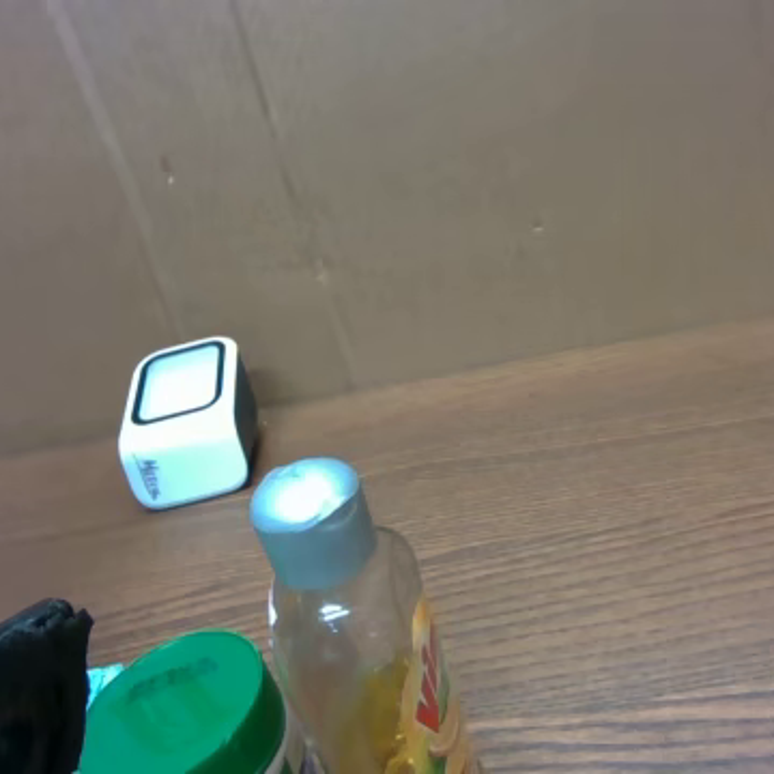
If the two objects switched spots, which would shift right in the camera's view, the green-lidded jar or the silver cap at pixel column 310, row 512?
the green-lidded jar

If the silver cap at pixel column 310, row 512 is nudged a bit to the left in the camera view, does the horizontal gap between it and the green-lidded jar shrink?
yes

